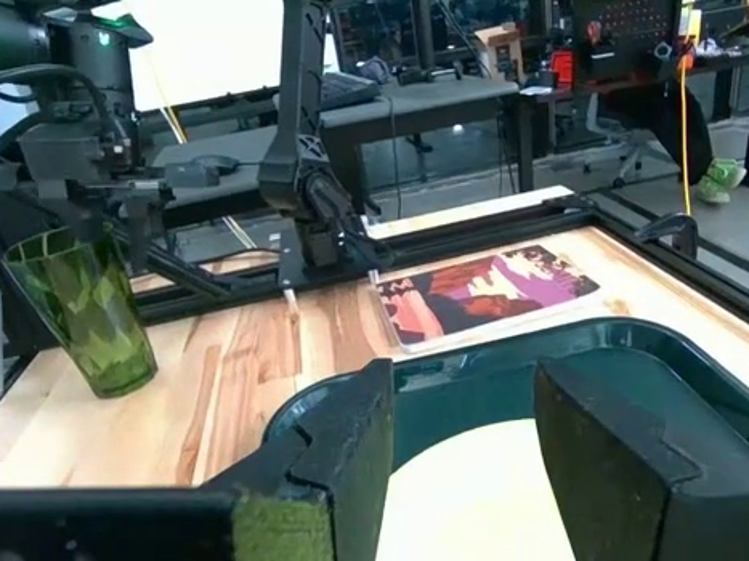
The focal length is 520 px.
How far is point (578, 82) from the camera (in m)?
2.142
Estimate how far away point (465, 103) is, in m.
1.013
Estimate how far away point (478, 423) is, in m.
0.405
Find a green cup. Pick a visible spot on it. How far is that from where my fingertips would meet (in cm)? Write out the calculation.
Where the fingertips would meet: at (470, 379), depth ~ 10.9 cm
Green cup: at (69, 274), depth ~ 44.9 cm
Forward = object depth - fingertip depth = 44.9 - 10.9 = 34.0 cm
Right of the fingertips ~ -31.6 cm
Down from the fingertips ~ -3.2 cm
Straight-line distance = sqrt(forward**2 + right**2 + down**2) = sqrt(34.0**2 + (-31.6)**2 + (-3.2)**2) = 46.5 cm
